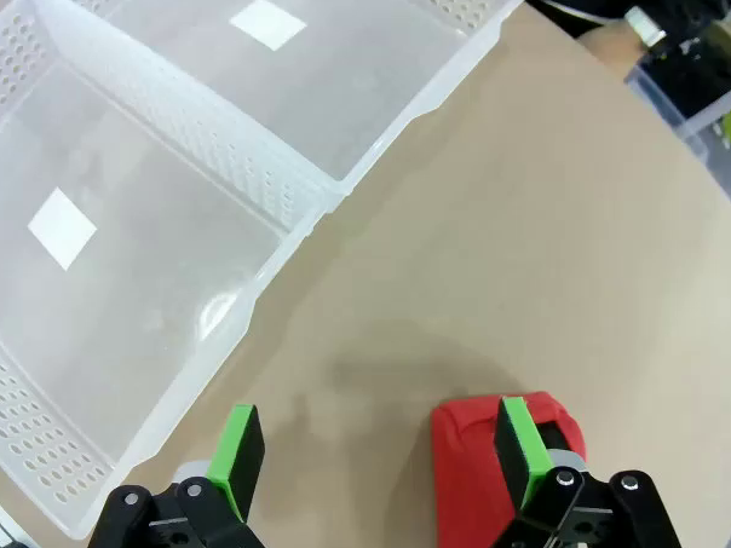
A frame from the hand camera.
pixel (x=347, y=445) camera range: 24.9cm
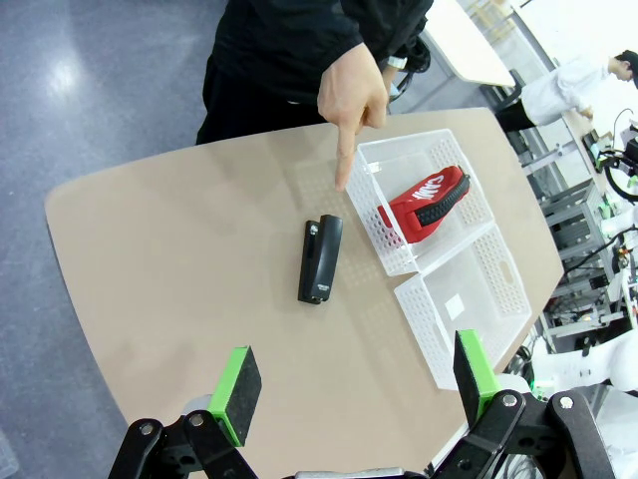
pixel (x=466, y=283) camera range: 67.8cm
